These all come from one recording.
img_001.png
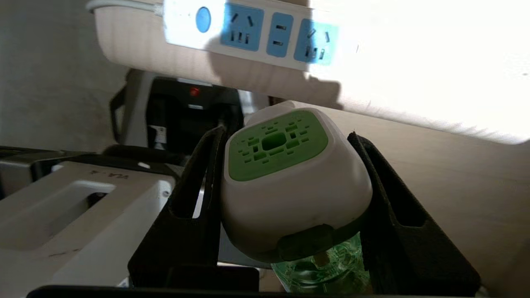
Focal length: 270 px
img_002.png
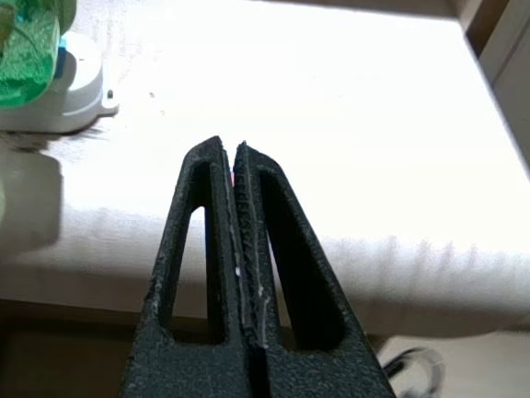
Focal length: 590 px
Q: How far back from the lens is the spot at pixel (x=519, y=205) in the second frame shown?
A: It's 32.3 centimeters away.
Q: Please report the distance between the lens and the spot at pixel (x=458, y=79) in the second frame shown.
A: About 37.7 centimeters.
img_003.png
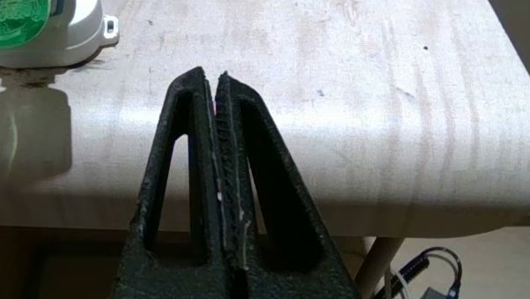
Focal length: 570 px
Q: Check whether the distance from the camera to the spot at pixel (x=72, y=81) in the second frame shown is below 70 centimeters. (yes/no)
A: Yes.
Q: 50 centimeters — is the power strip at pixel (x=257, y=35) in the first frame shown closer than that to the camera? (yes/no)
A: Yes.
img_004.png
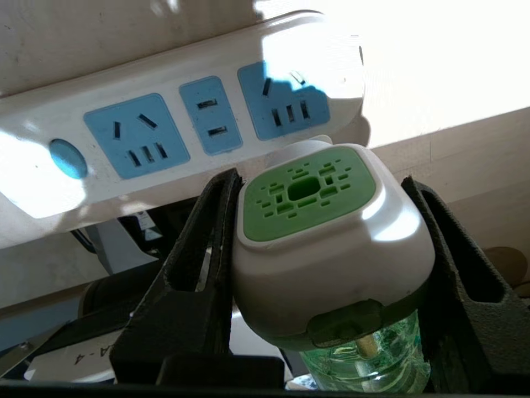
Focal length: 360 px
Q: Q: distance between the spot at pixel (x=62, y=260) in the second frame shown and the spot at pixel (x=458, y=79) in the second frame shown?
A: About 25.7 centimeters apart.
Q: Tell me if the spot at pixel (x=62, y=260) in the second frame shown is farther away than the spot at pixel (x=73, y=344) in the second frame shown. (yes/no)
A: No.
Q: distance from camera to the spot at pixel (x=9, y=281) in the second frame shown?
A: Estimated at 29.1 centimeters.
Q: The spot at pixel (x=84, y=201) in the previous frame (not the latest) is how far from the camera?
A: Close to 29.5 centimeters.
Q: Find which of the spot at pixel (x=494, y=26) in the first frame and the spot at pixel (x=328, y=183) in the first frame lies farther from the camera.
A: My answer is the spot at pixel (x=494, y=26) in the first frame.
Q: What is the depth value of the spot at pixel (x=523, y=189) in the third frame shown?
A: The camera is 31.9 centimeters from the spot at pixel (x=523, y=189) in the third frame shown.
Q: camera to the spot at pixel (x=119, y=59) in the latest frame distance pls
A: Its depth is about 17.1 centimeters.
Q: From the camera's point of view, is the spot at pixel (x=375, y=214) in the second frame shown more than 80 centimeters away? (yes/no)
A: No.
